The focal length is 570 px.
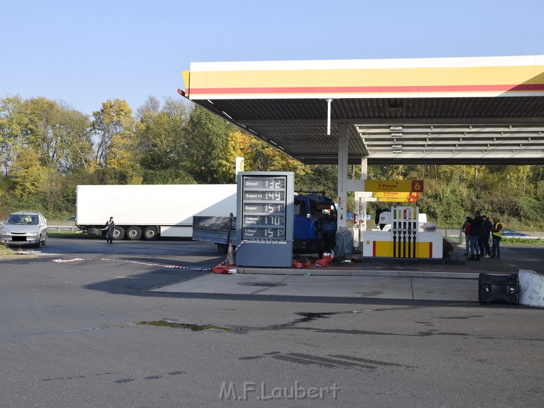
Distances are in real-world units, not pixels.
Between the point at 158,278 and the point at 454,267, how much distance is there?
902cm

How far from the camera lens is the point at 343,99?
1733 cm

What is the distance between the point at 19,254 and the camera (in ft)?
73.0

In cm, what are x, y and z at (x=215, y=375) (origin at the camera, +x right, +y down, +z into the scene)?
(-59, 181, 604)

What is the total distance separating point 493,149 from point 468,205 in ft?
76.6

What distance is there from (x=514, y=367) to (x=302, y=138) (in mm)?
19649

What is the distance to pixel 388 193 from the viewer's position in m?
22.3

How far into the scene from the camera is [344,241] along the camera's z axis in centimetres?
1910

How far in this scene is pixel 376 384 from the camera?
575 cm

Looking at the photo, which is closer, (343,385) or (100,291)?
(343,385)

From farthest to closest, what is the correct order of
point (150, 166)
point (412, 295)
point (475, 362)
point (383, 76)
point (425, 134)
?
point (150, 166)
point (425, 134)
point (383, 76)
point (412, 295)
point (475, 362)

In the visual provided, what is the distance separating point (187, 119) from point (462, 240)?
42632 millimetres

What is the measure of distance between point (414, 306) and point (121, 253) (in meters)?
15.9

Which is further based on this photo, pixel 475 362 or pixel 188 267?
pixel 188 267

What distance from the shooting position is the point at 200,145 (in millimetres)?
63319

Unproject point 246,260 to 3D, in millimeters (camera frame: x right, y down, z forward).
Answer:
(-763, 1688, 17010)

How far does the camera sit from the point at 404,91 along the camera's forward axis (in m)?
16.4

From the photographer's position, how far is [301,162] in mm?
33887

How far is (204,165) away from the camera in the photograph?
6140 centimetres

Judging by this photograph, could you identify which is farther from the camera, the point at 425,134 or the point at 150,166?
the point at 150,166

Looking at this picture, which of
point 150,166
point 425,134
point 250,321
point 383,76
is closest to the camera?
point 250,321

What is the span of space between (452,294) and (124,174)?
51.7 meters

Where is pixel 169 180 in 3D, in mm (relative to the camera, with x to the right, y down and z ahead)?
(-10531, -2390, 58725)
